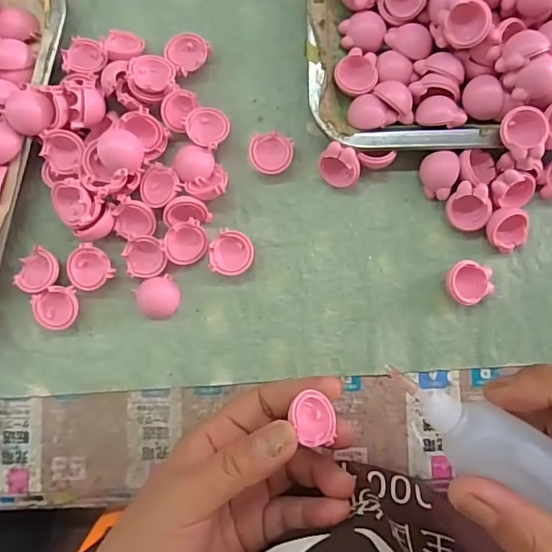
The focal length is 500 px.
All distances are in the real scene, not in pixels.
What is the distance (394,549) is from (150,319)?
20.7 cm

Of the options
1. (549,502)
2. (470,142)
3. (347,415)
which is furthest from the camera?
(347,415)

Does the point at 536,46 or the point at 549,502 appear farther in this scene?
the point at 536,46

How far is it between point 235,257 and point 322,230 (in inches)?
2.51

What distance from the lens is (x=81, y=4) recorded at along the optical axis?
1.190 ft

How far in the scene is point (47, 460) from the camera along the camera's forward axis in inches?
14.56

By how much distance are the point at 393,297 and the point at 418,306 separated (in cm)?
1.8

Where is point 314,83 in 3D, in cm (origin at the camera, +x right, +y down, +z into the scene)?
(2.7, -13.1, 32.4)

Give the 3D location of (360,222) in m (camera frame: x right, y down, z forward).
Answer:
(0.060, -0.039, 0.345)

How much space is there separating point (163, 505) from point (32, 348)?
0.17m

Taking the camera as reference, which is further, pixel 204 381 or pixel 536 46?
pixel 204 381

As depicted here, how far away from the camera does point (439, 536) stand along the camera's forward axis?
1.003 ft

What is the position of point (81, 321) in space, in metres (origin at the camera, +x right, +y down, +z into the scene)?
(-0.133, 0.029, 0.364)

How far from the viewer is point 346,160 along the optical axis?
32.0 centimetres

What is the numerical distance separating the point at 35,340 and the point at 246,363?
148mm

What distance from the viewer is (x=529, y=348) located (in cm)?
33.4

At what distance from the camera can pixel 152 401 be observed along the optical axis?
1.190 feet

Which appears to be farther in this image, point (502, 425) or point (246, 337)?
point (246, 337)

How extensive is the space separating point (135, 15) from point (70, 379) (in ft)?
0.87

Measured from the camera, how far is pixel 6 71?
352mm

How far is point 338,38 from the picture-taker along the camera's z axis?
0.33m

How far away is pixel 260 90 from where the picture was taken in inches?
13.81

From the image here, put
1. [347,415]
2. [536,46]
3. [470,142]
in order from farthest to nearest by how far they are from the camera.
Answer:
[347,415] → [470,142] → [536,46]
